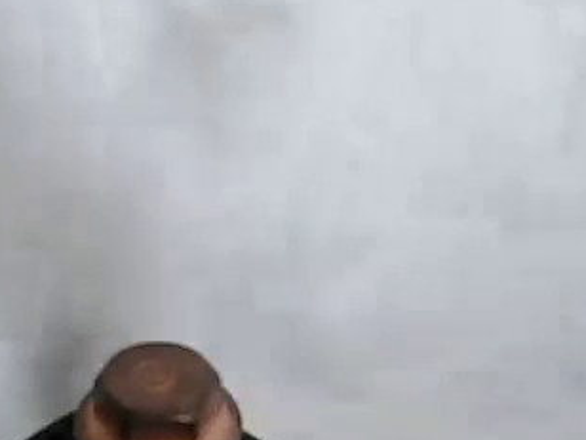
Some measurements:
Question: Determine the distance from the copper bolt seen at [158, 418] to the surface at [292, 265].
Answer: 37 millimeters

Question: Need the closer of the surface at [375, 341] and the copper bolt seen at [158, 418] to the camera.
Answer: the copper bolt seen at [158, 418]

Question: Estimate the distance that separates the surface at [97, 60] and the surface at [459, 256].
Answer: 62 millimeters

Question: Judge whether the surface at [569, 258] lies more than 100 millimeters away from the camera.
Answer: yes

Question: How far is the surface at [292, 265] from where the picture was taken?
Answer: 137 millimeters

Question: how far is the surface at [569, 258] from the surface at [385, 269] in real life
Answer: 28 millimeters

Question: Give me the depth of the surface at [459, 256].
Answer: 138 millimeters

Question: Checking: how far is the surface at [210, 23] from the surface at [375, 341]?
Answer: 58 millimeters

